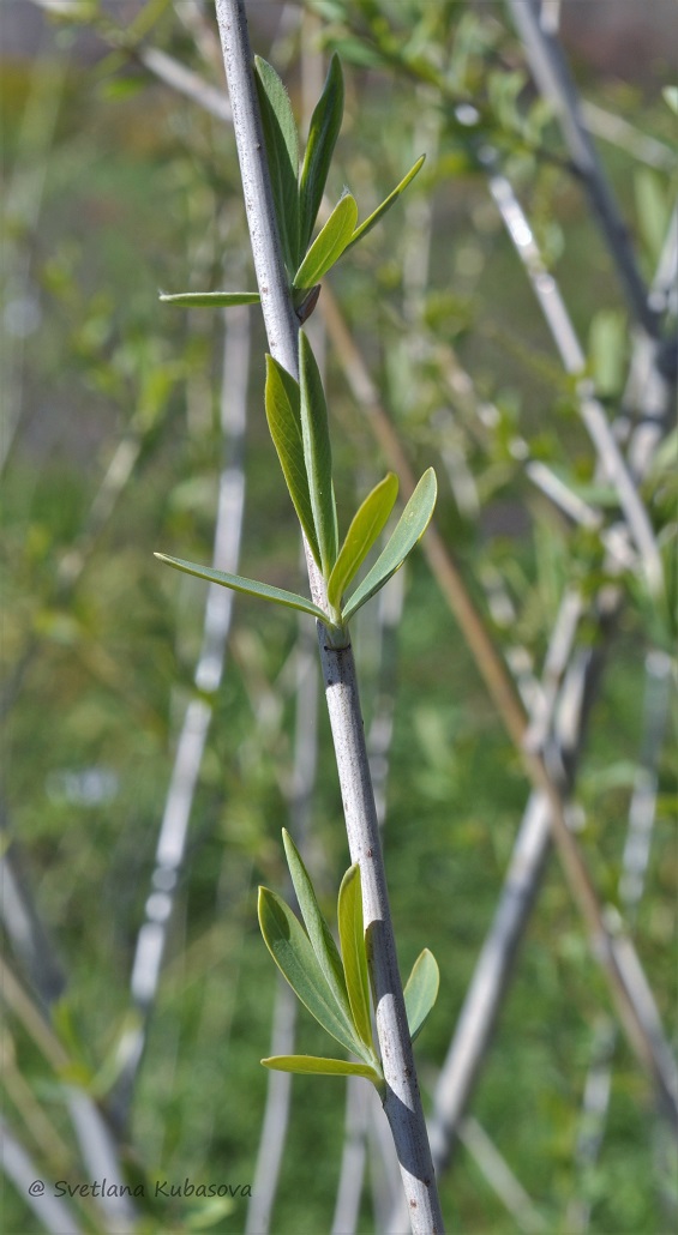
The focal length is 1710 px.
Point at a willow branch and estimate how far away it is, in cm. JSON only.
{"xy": [337, 666], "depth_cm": 23.9}
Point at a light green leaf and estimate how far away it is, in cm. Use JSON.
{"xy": [316, 453], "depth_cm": 24.3}
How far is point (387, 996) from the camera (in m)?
0.239
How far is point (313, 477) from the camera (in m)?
0.245
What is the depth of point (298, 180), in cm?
25.3
